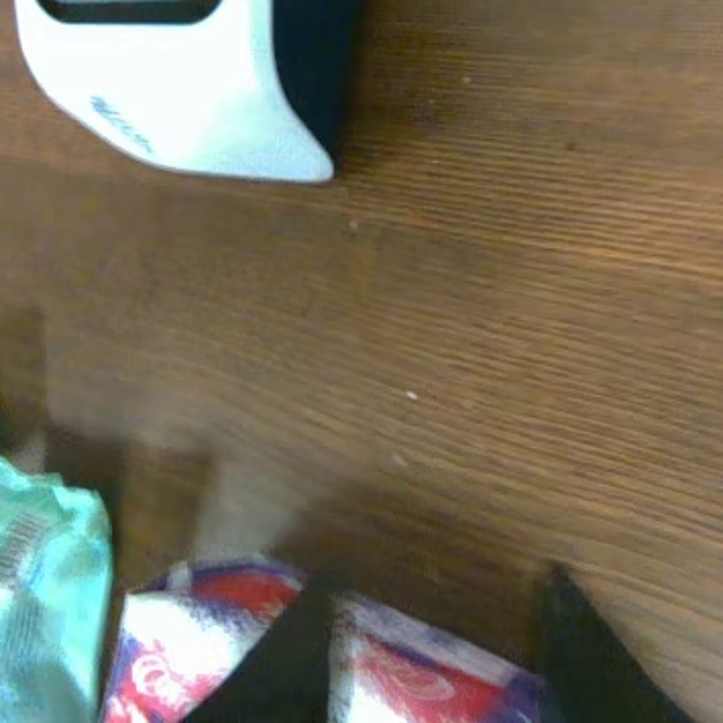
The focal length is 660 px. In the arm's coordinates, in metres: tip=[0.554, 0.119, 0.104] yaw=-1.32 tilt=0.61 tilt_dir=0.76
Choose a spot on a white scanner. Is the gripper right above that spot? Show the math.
White scanner: pixel (200, 72)
Where the gripper would land: (550, 506)
Offset right in the picture: about -0.082 m
Offset up in the picture: about 0.117 m
Picture right, in the arm's axes = (cos(yaw), sin(yaw)) = (cos(-1.32), sin(-1.32)) = (0.248, -0.969)
Picture up, in the arm's axes = (-sin(yaw), cos(yaw)) = (0.969, 0.248)
Move = offset right * picture right + offset up * picture up = -0.082 * (0.248, -0.969) + 0.117 * (0.969, 0.248) = (0.093, 0.108) m
Target = tip + move = (0.554, 0.119) + (0.093, 0.108) = (0.647, 0.227) m
Length of the move = sqrt(0.093^2 + 0.108^2) = 0.143 m
Lined up (within 0.02 m)? 0.143 >= 0.02, so no
